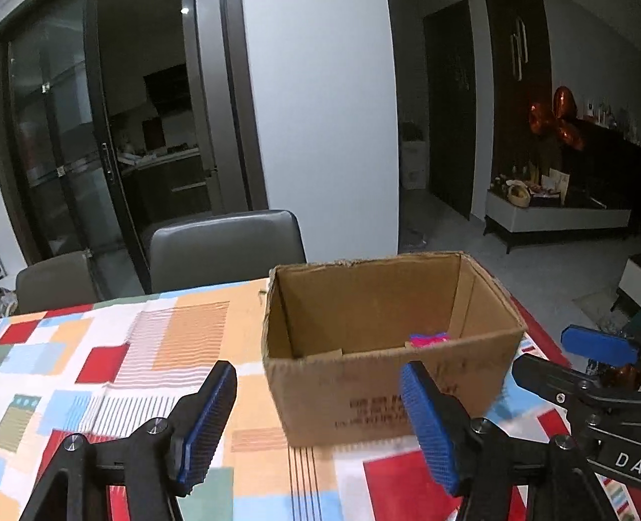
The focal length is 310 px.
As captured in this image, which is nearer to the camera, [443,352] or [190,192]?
[443,352]

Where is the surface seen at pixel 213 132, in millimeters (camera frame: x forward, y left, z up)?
(1347, 514, 631)

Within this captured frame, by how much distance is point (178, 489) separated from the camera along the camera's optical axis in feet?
0.184

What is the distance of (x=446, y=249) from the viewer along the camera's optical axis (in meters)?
2.161

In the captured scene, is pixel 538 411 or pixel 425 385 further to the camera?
pixel 538 411

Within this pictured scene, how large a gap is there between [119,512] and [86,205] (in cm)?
160.4

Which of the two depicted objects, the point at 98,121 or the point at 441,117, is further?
the point at 441,117

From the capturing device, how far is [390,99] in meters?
1.163

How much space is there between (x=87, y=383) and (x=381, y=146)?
1.305 metres

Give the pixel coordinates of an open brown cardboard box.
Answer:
(392, 346)

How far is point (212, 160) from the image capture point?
57.04 inches

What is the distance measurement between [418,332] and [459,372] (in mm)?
163

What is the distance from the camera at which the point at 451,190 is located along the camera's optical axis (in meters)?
2.915

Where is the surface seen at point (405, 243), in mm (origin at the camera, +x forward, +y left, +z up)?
(1740, -494, 105)

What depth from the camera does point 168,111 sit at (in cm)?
302.8

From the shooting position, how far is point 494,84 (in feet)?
5.920

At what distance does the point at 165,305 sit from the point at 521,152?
2.632 m

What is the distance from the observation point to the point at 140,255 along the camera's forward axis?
4.767ft
